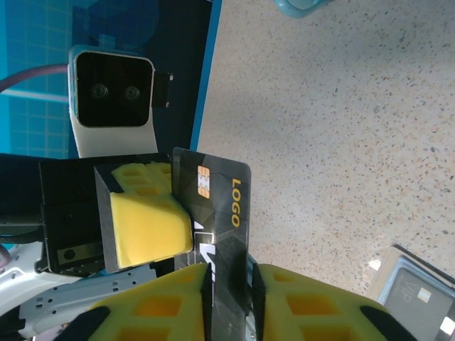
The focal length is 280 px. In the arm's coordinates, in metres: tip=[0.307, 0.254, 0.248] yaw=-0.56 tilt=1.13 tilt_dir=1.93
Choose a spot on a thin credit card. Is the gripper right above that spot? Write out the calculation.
Thin credit card: at (210, 185)
Where the gripper would land: (233, 276)
Offset right in the image ≈ -0.007 m
Offset up in the image ≈ 0.031 m
Image right, in the arm's axes = (cos(yaw), sin(yaw)) = (cos(-0.56), sin(-0.56)) = (0.847, -0.531)
Image up, in the arm's axes = (-sin(yaw), cos(yaw)) = (0.531, 0.847)
Move = offset right * image right + offset up * image up = -0.007 * (0.847, -0.531) + 0.031 * (0.531, 0.847) = (0.011, 0.030) m
Target = tip + move = (0.307, 0.254) + (0.011, 0.030) = (0.318, 0.284) m
Length of the move = sqrt(0.011^2 + 0.030^2) = 0.032 m
Lined up (within 0.02 m)? 0.032 >= 0.02, so no
